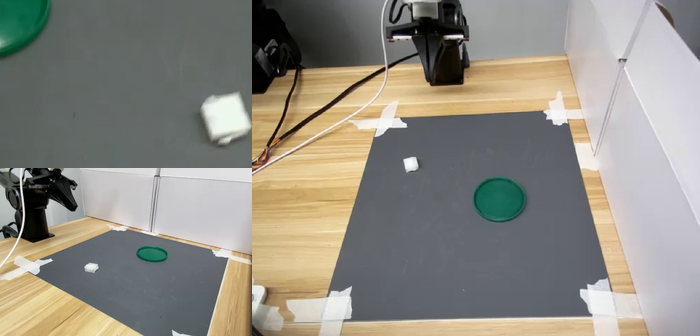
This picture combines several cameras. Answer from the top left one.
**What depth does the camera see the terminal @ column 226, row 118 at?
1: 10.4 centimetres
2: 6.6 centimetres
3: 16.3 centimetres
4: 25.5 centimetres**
4

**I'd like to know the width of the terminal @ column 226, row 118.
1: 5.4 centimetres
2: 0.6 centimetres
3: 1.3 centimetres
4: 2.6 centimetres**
4

